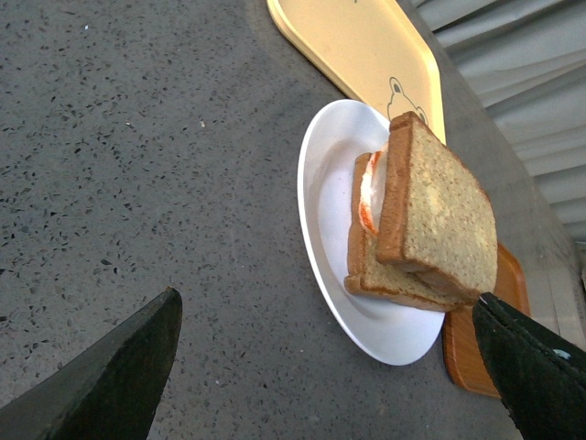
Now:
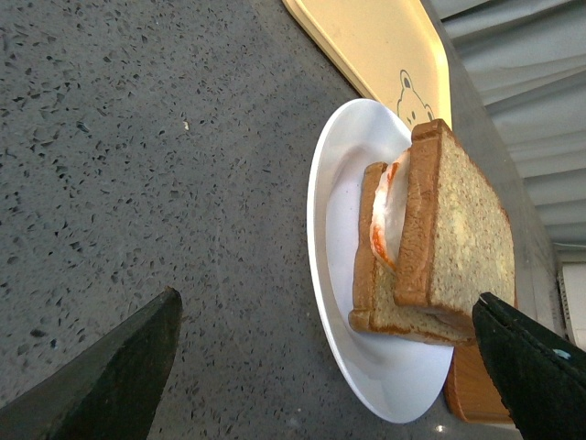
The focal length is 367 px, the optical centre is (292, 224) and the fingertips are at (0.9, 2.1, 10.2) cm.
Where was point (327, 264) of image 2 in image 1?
[320, 234]
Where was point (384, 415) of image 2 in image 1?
[377, 356]
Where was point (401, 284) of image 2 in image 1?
[381, 244]
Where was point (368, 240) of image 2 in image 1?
[358, 216]
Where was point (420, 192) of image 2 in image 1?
[396, 170]
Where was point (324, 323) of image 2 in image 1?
[318, 279]
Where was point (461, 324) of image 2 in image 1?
[442, 283]
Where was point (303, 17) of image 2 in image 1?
[295, 39]
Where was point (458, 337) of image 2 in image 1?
[445, 301]
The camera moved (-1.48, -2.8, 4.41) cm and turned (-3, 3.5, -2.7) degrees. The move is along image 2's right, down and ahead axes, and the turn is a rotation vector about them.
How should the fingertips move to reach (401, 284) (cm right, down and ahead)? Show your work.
In image 1: (381, 244)
Lens distortion: small
With the camera's turn undone = (381, 244) rotated by (3, -3.5, 2.7) degrees = (357, 228)
Disparity in y = 228 - 284 = -56 px
Pixels from centre = 228 - 224 = 4 px
Depth = (focal length * move down - pixels from centre * move ahead) / disparity = (367 * (-2.8) - 4 * 4.41) / (-56) = (-1027.6 - 17.64) / (-56) = -1045.24 / (-56) = 18.7 cm
Right of the camera = (x - centre x) * depth / focal length = (401 - 292) * 18.7 / 367 = 5.6 cm
Down from the camera = (y - centre y) * depth / focal length = (284 - 224) * 18.7 / 367 = 3.1 cm
Offset = (right, down, depth) - fingertips = (5.6, 3.1, 18.7) - (0.9, 2.1, 10.2) = (4.7, 1.0, 8.5) cm
Between the fingers? no
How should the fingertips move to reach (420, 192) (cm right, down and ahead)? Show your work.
In image 1: (396, 170)
Lens distortion: small
With the camera's turn undone = (396, 170) rotated by (3, -3.5, 2.7) degrees = (376, 156)
Disparity in x = 376 - 420 = -44 px
Pixels from centre = 376 - 292 = 84 px
Depth = (focal length * move right - pixels from centre * move ahead) / disparity = (367 * (-1.48) - 84 * 4.41) / (-44) = (-543.16 - 370.44) / (-44) = -913.6 / (-44) = 20.8 cm
Right of the camera = (x - centre x) * depth / focal length = (420 - 292) * 20.8 / 367 = 7.3 cm
Down from the camera = (y - centre y) * depth / focal length = (192 - 224) * 20.8 / 367 = -1.8 cm
Offset = (right, down, depth) - fingertips = (7.3, -1.8, 20.8) - (0.9, 2.1, 10.2) = (6.4, -3.9, 10.6) cm
Between the fingers? no
